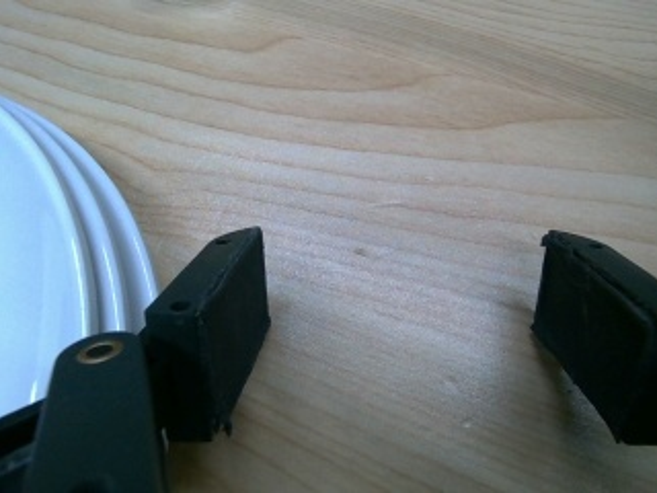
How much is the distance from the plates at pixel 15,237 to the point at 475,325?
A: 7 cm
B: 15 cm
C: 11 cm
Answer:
C: 11 cm
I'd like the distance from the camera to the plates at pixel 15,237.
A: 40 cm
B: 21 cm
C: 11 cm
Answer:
C: 11 cm
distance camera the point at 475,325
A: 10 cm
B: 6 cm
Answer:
A: 10 cm
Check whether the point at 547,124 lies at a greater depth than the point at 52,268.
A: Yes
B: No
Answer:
A: Yes
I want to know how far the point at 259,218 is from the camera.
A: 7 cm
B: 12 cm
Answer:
B: 12 cm
